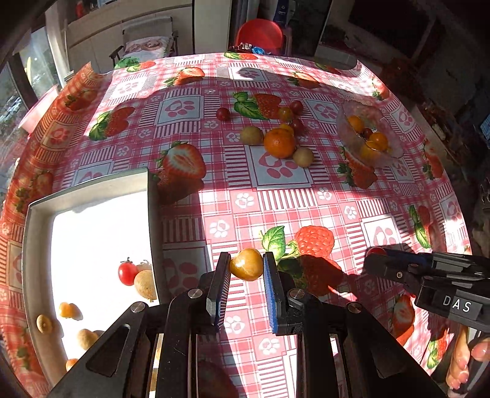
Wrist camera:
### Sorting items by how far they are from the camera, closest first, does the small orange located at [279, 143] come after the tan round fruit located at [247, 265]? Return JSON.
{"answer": "yes"}

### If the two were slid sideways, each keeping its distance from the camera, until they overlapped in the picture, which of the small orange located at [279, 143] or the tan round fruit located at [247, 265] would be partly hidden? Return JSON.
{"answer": "the small orange"}

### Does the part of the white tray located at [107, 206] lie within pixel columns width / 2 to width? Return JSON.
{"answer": "no"}

